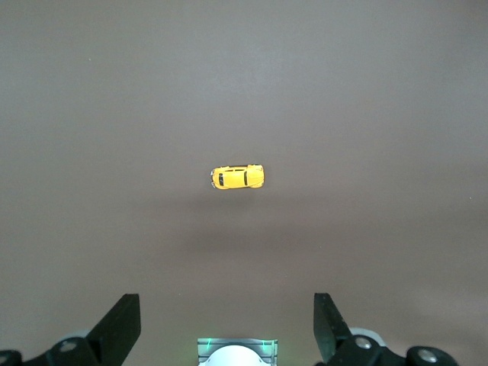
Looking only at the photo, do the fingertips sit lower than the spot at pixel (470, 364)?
No.
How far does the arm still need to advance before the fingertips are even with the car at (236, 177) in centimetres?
43.7 cm.
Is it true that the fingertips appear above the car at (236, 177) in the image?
No.
